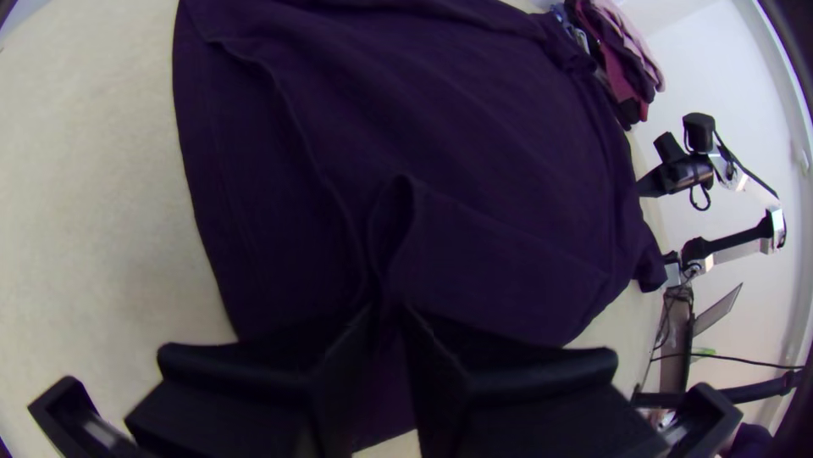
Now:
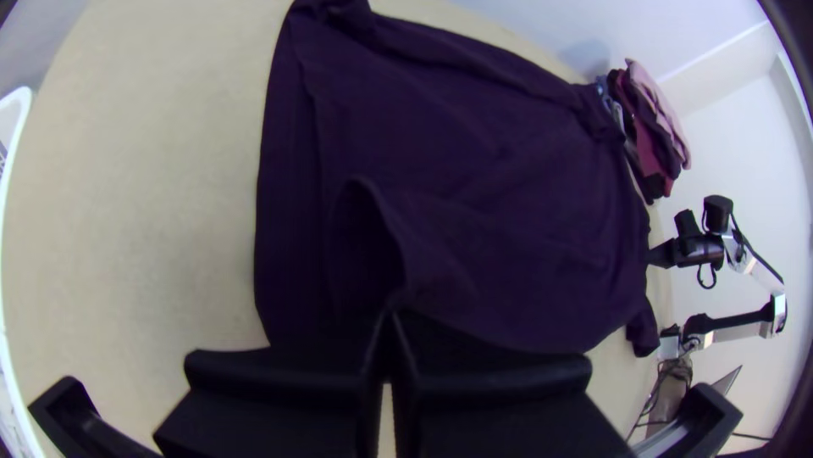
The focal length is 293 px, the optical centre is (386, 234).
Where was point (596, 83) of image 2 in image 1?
[553, 12]
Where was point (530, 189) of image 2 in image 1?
[514, 137]
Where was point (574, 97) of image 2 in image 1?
[537, 27]
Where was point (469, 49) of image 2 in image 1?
out of view
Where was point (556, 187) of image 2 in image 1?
[540, 129]
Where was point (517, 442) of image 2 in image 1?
on the gripper
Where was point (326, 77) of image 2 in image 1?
[236, 51]
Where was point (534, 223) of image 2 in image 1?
[526, 177]
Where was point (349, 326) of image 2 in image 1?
on the gripper
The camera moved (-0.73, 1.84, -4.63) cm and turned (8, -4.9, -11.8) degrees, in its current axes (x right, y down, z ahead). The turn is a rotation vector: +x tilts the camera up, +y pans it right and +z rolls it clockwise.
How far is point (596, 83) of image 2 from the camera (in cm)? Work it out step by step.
Match in image 1: (553, 12)
Lens distortion: too large to triangulate
Depth ~ 52.3 cm
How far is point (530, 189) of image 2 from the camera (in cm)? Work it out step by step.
Match in image 1: (514, 137)
Lens distortion: too large to triangulate
Depth ~ 25.0 cm
